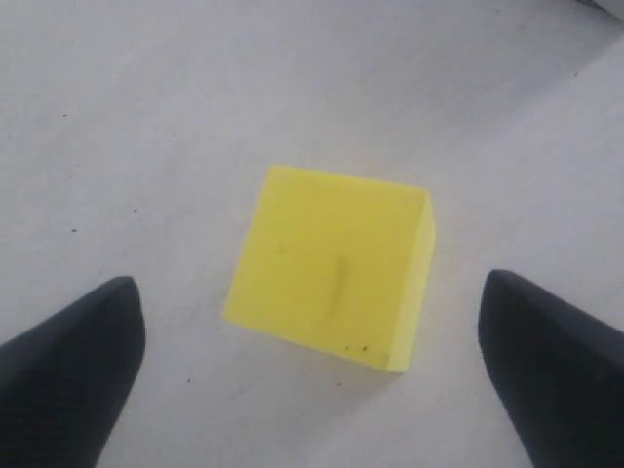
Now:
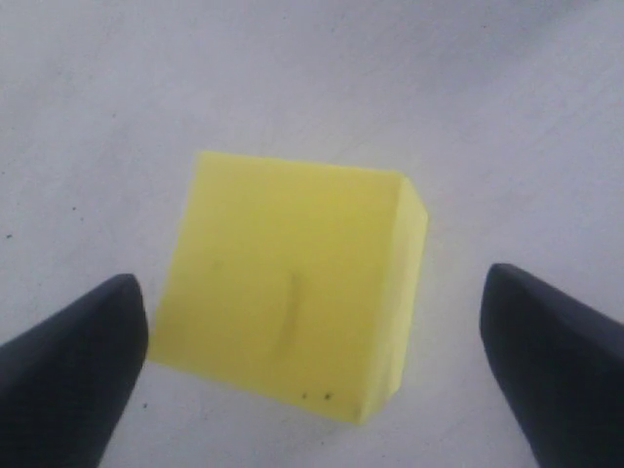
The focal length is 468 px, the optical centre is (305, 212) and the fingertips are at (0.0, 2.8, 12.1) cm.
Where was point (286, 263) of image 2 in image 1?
[335, 250]
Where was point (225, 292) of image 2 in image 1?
[288, 270]
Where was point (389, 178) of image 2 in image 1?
[416, 193]
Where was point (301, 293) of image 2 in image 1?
[347, 273]
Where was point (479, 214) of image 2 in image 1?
[479, 233]
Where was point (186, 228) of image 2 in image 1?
[259, 221]
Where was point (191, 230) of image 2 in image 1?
[263, 222]
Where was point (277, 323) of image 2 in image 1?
[328, 294]
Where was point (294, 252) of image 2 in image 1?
[343, 242]
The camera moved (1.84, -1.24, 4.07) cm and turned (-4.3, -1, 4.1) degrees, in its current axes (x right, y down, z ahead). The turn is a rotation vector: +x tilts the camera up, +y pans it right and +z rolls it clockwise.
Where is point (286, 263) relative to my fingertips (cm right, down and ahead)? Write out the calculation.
In image 1: (335, 250)
Lens distortion: small
With the camera's turn undone = (335, 250) rotated by (4.3, 1, -4.1) degrees = (344, 212)
Shift in x = 344 - 286 = 58 px
Pixels from centre = 344 - 305 = 39 px
Depth = (focal length × move right - pixels from centre × move ahead) / shift = (468 × 1.84 - 39 × 4.07) / 58 = (861.12 - 158.73) / 58 = 702.39 / 58 = 12.1 cm
Right of the camera = (x - centre x) × depth / focal length = (286 - 305) × 12.1 / 468 = -0.5 cm
Down from the camera = (y - centre y) × depth / focal length = (263 - 212) × 12.1 / 468 = 1.3 cm
Offset = (right, down, depth) - fingertips = (-0.5, 1.3, 12.1) - (0.0, 2.8, 12.1) = (-0.5, -1.5, 0.0) cm
Between the fingers? maybe
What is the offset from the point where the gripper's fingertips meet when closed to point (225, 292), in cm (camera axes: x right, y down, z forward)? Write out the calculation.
In image 1: (288, 270)
Lens distortion: small
With the camera's turn undone = (288, 270) rotated by (4.3, 1, -4.1) degrees = (299, 235)
Shift in x = 299 - 225 = 74 px
Pixels from centre = 299 - 305 = -6 px
Depth = (focal length × move right - pixels from centre × move ahead) / shift = (468 × 1.84 - (-6) × 4.07) / 74 = (861.12 - (-24.42)) / 74 = 885.54 / 74 = 12.0 cm
Right of the camera = (x - centre x) × depth / focal length = (225 - 305) × 12.0 / 468 = -2.1 cm
Down from the camera = (y - centre y) × depth / focal length = (292 - 212) × 12.0 / 468 = 2.1 cm
Offset = (right, down, depth) - fingertips = (-2.1, 2.1, 12.0) - (0.0, 2.8, 12.1) = (-2.1, -0.7, -0.1) cm
Between the fingers? maybe
